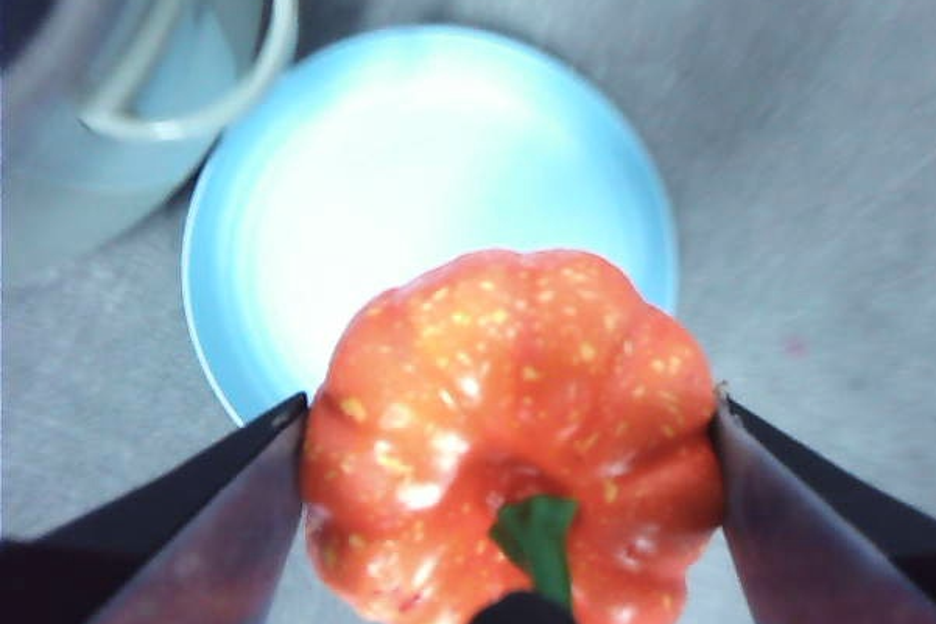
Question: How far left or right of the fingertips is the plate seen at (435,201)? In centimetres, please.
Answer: 3.3 centimetres left

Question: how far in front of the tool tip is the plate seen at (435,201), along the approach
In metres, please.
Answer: 0.186 metres

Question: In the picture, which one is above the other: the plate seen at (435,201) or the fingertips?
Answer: the plate seen at (435,201)

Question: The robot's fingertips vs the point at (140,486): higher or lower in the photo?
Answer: higher

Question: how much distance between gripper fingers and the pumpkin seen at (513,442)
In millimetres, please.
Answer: 29 millimetres

